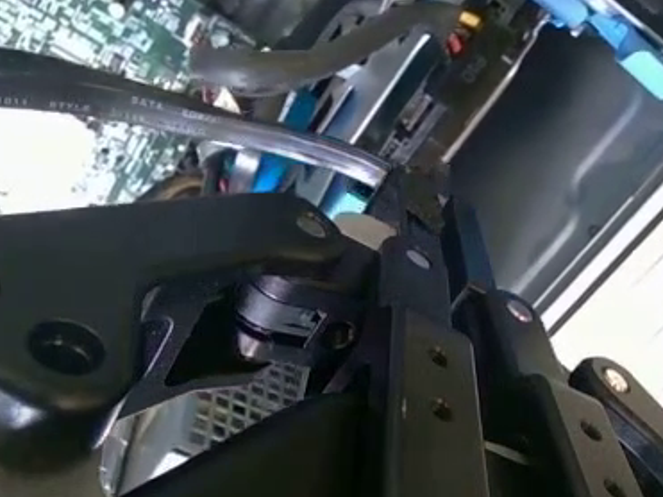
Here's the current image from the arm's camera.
**Quick one: depth of the surface at 249,240?
1: 29.8 centimeters
2: 10.0 centimeters
3: 17.3 centimeters
4: 5.8 centimeters**
2

**What's the range from the camera to the surface at 111,29?
1: 15.0 centimeters
2: 7.7 centimeters
3: 29.2 centimeters**
3

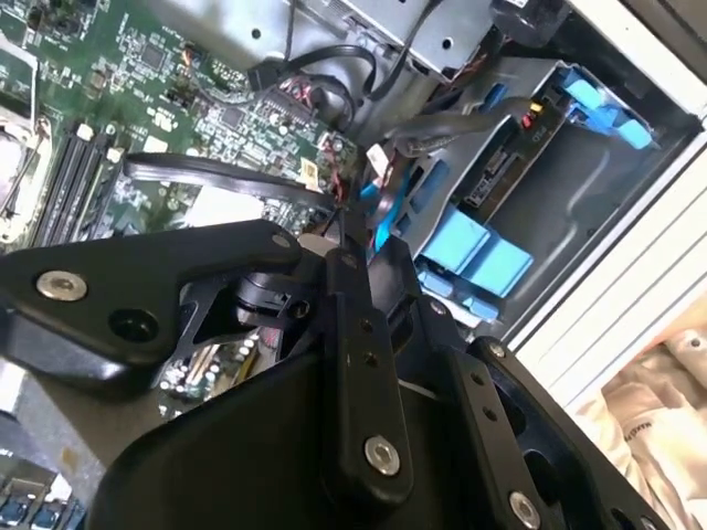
**Quick one: depth of the surface at 455,156?
1: 5.2 centimeters
2: 10.7 centimeters
3: 44.9 centimeters
4: 21.9 centimeters**
4

**What's the range from the camera to the surface at 265,149?
1: 30.9 centimeters
2: 21.2 centimeters**
1

